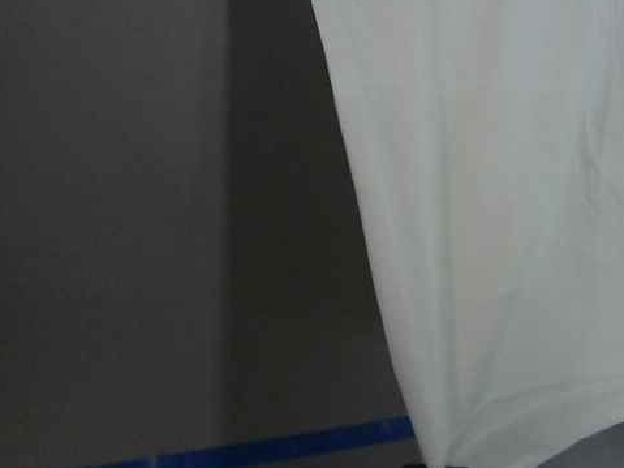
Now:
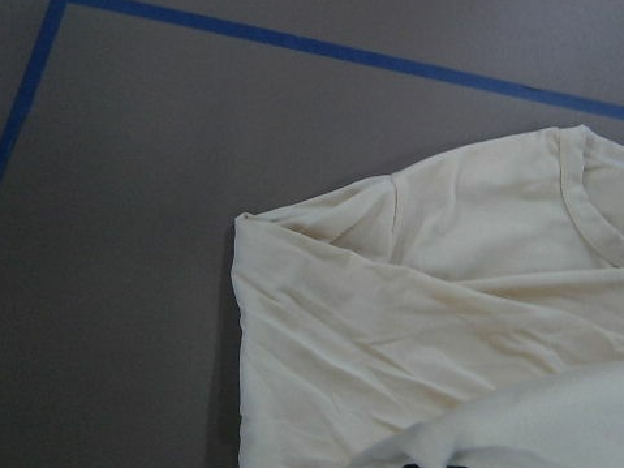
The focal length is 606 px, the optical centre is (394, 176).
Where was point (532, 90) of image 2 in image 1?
out of view
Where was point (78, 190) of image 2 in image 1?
out of view
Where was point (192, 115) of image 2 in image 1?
out of view
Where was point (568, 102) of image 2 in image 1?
out of view
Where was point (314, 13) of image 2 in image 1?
out of view
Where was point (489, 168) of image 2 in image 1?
out of view
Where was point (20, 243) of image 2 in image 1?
out of view
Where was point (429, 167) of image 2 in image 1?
out of view
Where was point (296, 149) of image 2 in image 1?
out of view
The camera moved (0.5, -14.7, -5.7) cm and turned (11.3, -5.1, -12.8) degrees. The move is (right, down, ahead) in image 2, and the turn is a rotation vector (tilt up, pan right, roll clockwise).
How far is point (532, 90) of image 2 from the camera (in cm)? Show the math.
Same point in image 1: out of view, so can't triangulate
Depth by eye ≈ 40.7 cm
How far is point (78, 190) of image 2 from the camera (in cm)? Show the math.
Same point in image 1: out of view, so can't triangulate
Depth by eye ≈ 34.4 cm
